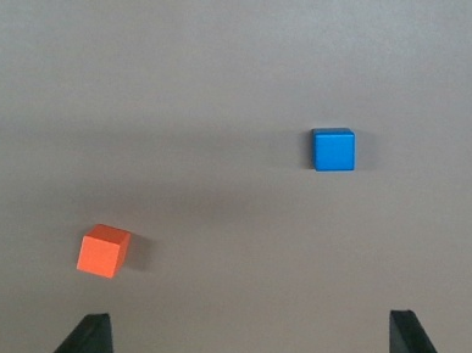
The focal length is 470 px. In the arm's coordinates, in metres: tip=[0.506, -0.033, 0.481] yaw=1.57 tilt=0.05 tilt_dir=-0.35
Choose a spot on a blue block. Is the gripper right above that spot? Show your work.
Blue block: pixel (332, 143)
Going straight down, the gripper lands at: (277, 132)
Offset right in the picture ≈ 0.070 m
Offset up in the picture ≈ -0.007 m
Picture right, in the arm's axes = (cos(yaw), sin(yaw)) = (cos(1.57), sin(1.57)) = (0.001, 1.000)
Picture up, in the arm's axes = (-sin(yaw), cos(yaw)) = (-1.000, 0.001)
Move = offset right × picture right + offset up × picture up = 0.070 × (0.001, 1.000) + (-0.007) × (-1.000, 0.001) = (0.007, 0.070) m
Target = tip + move = (0.506, -0.033) + (0.007, 0.070) = (0.513, 0.037) m
Length of the move = √(0.007² + 0.070²) = 0.070 m
Lined up (within 0.02 m)? 0.070 ≥ 0.02, so no
